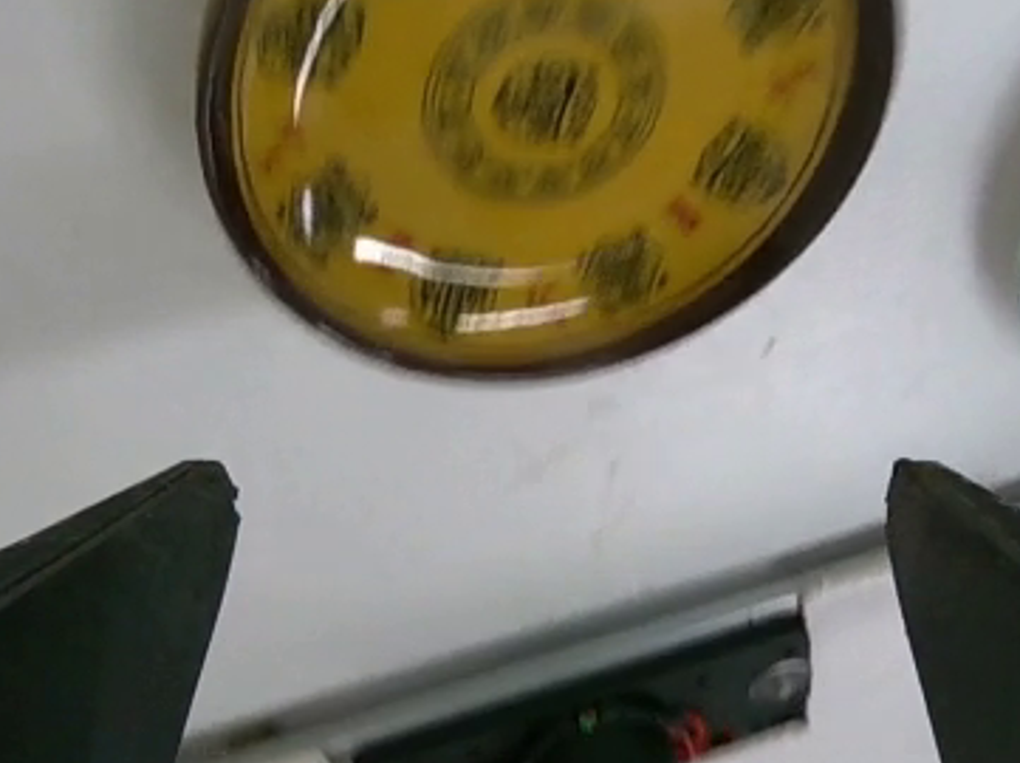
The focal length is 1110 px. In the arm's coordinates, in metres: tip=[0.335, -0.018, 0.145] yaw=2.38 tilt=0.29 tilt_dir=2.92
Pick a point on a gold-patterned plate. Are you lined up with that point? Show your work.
Gold-patterned plate: at (552, 38)
Going straight down, the gripper lands at: (429, 79)
Gap right in the picture ≈ 0.026 m
Gap up in the picture ≈ 0.006 m
Picture right, in the arm's axes = (cos(yaw), sin(yaw)) = (cos(2.38), sin(2.38)) = (-0.724, 0.690)
Picture up, in the arm's axes = (-sin(yaw), cos(yaw)) = (-0.690, -0.724)
Move = gap right * picture right + gap up * picture up = 0.026 * (-0.724, 0.690) + 0.006 * (-0.690, -0.724) = (-0.023, 0.014) m
Goal = tip + move = (0.335, -0.018) + (-0.023, 0.014) = (0.312, -0.004) m
Length of the move = sqrt((-0.023)^2 + 0.014^2) = 0.027 m
Lined up (within 0.02 m)? 0.027 >= 0.02, so no
